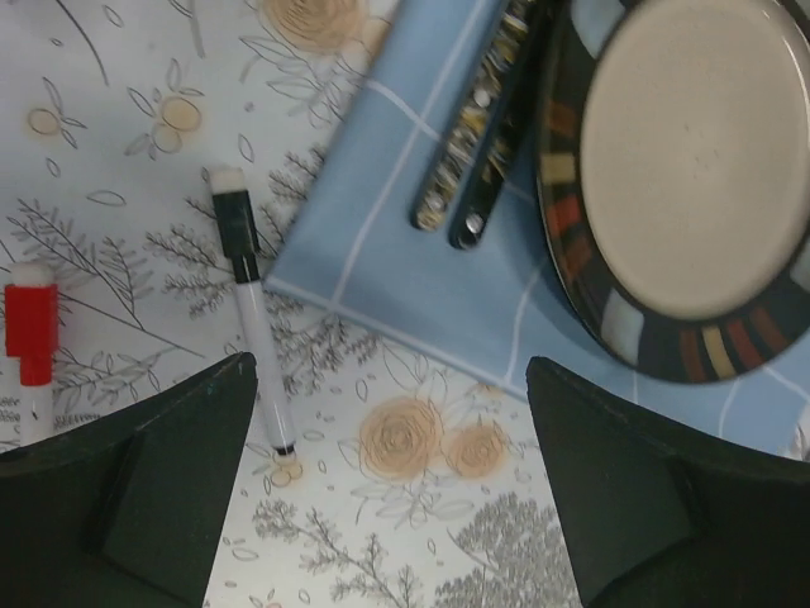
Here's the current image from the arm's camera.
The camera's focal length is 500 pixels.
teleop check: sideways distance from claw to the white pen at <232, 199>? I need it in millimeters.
56 to the left
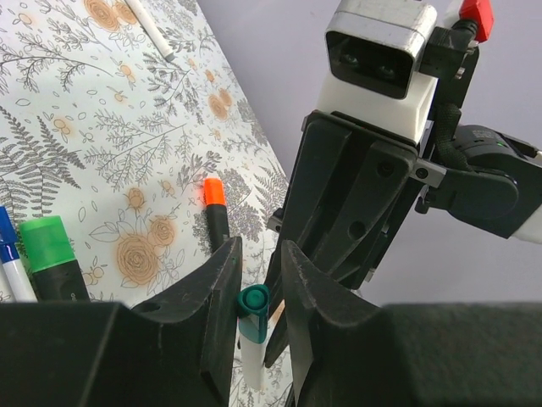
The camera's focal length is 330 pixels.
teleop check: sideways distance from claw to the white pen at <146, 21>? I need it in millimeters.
143 to the left
